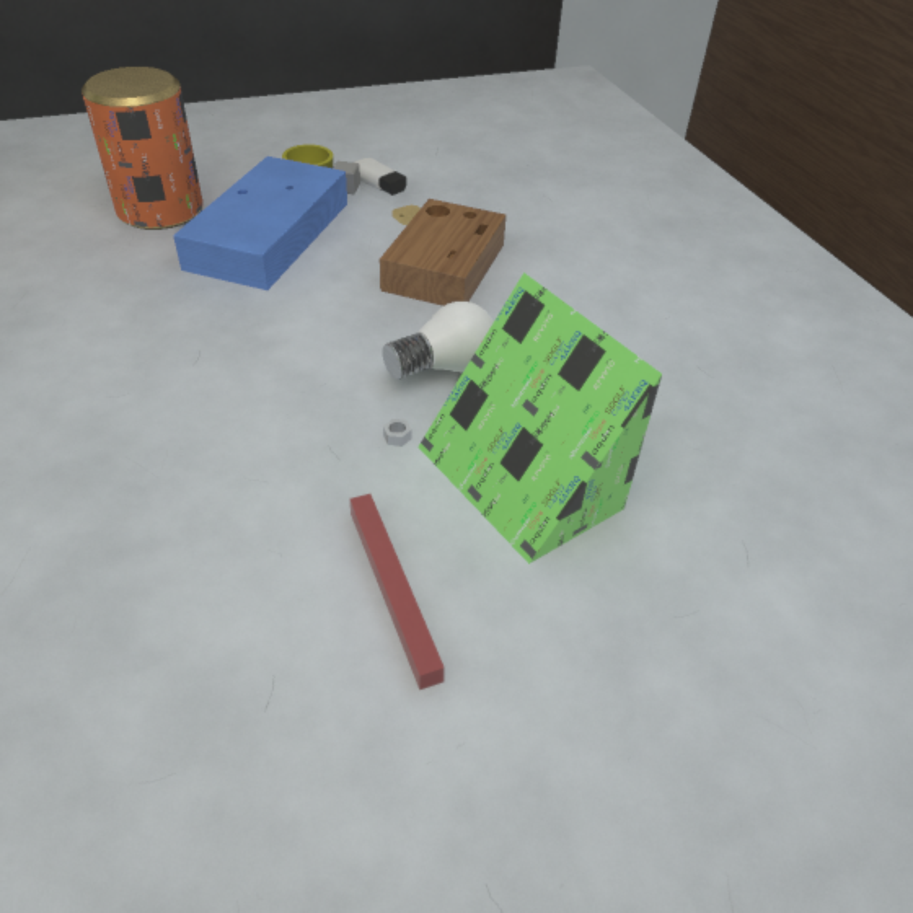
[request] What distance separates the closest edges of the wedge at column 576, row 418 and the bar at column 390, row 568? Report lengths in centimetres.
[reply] approximately 5.2 cm
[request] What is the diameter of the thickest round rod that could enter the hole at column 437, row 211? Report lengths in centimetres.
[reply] approximately 2.0 cm
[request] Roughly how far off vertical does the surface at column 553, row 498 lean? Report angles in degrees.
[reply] approximately 36 degrees
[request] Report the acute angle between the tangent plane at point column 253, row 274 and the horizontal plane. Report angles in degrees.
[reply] approximately 90 degrees
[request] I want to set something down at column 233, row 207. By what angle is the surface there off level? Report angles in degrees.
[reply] approximately 0 degrees
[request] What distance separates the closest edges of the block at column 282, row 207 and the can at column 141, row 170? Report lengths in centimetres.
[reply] approximately 3.1 cm
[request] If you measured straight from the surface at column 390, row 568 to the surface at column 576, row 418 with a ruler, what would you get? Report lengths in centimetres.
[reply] approximately 12.9 cm
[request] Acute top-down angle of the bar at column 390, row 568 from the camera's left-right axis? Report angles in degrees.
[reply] approximately 69 degrees
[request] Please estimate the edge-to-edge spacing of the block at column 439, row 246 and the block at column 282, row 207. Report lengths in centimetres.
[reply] approximately 8.1 cm
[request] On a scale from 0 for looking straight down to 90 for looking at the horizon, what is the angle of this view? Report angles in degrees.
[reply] approximately 45 degrees
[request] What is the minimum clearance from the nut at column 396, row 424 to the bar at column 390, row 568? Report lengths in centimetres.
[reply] approximately 5.5 cm
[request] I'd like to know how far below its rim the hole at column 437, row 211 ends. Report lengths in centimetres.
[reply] approximately 0.8 cm
